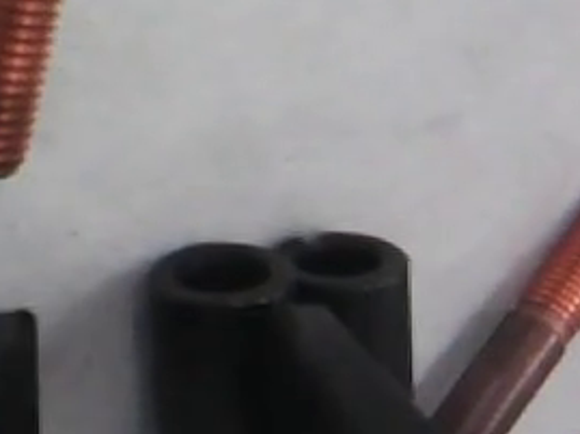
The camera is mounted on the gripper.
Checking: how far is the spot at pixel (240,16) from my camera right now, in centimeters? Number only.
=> 13.2
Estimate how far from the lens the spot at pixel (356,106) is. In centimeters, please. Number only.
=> 14.7
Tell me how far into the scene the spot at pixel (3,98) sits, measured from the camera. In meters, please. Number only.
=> 0.107
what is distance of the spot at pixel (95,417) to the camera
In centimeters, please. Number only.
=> 13.6
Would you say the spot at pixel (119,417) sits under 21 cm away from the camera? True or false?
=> true
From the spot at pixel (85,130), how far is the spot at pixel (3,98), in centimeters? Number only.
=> 1.7
